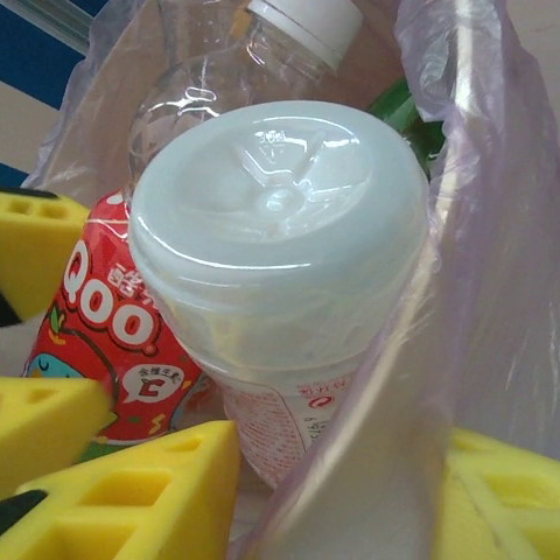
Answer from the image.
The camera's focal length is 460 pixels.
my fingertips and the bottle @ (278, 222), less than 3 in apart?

Yep.

